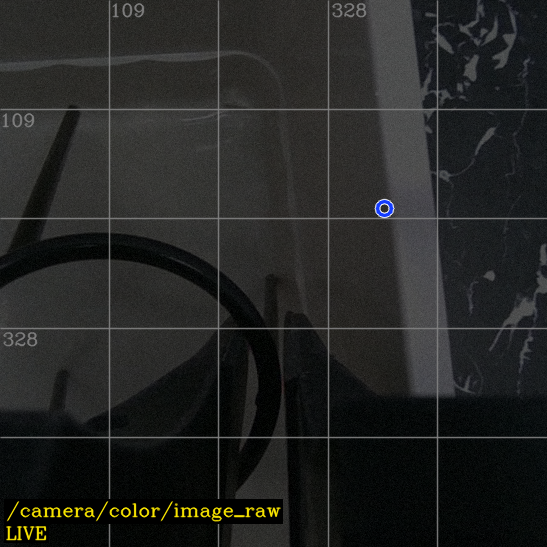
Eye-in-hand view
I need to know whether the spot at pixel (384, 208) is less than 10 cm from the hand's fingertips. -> yes
